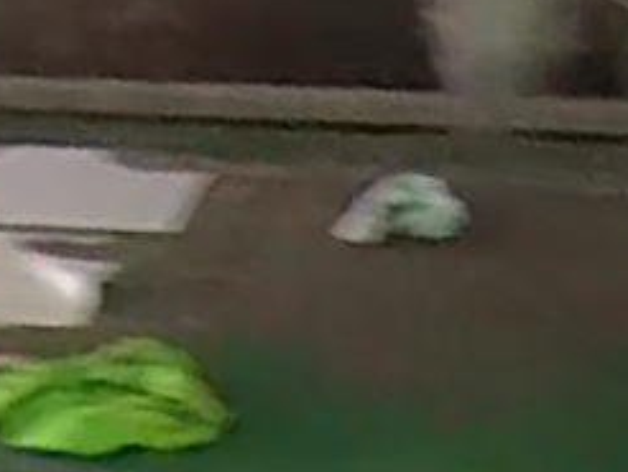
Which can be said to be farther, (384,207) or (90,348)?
(384,207)

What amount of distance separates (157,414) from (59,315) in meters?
0.25

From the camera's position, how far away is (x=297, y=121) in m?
1.67

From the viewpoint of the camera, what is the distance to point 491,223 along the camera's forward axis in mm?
1336

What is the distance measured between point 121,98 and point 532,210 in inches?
25.59

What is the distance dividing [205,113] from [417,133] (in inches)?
10.45

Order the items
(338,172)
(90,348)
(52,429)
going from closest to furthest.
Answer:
1. (52,429)
2. (90,348)
3. (338,172)

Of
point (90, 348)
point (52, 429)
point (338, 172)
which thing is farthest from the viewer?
point (338, 172)

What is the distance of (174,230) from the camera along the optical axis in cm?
144.7

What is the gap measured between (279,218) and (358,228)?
0.271 feet

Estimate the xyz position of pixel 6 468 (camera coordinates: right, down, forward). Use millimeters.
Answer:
(-215, 162, 1071)

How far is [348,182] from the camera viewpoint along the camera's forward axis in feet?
5.08

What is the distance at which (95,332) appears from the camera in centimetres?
123.4

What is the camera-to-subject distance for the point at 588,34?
1.96 m

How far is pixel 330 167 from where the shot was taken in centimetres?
157.2

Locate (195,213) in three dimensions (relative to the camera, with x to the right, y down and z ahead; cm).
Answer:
(-11.3, -2.2, 143.8)

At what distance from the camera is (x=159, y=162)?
5.308 ft

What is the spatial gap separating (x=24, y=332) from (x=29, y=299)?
0.07 metres

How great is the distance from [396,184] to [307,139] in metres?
0.29

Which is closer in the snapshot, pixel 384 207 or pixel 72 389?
pixel 72 389

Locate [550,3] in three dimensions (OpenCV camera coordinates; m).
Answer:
(0.311, -0.305, 1.943)

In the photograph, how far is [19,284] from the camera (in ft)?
4.39

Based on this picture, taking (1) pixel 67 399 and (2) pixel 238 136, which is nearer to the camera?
(1) pixel 67 399
